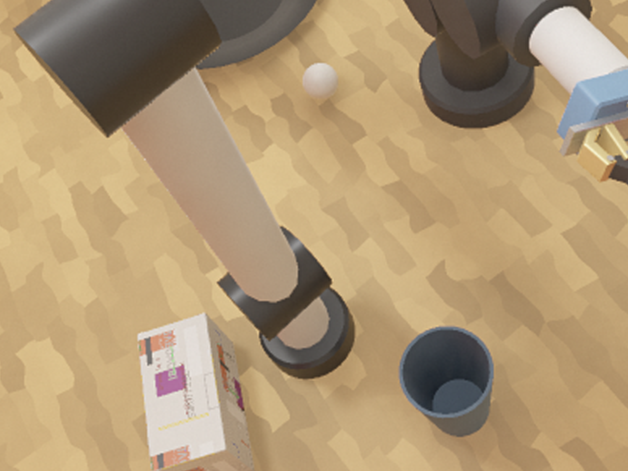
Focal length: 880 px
<question>Camera distance of pixel (298,261)?</question>
<answer>About 71.5 centimetres.</answer>
<question>How far does the ball at (321,81) sit from the box at (193,405)?</question>
<answer>They're about 37.7 centimetres apart.</answer>
<question>Figure out whether the box at (193,405) or the ball at (321,81) is nearer the camera.</question>
<answer>Pretty sure it's the box.</answer>
<question>what depth is the cup at (449,379) at</question>
<answer>78.6 centimetres from the camera.</answer>
<question>Give me the range from the camera to pixel (505,118).</question>
<answer>Maybe 89.6 centimetres.</answer>
<question>How far off is pixel (293,4) from whoever took this picture?</question>
<answer>Maybe 104.4 centimetres.</answer>
<question>Tell me the distance between the camera and pixel (575,136).</question>
<answer>It's roughly 56.7 centimetres from the lens.</answer>
